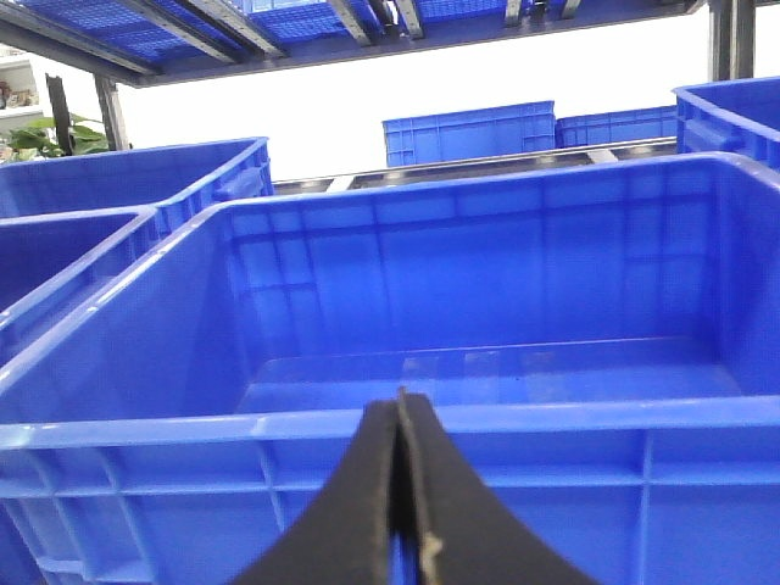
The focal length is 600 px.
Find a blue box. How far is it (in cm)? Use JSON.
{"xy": [510, 128], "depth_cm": 148.6}
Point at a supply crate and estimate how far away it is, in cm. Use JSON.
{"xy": [733, 116], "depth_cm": 58.7}
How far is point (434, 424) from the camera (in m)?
0.099
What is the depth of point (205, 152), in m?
0.856
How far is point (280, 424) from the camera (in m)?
0.226
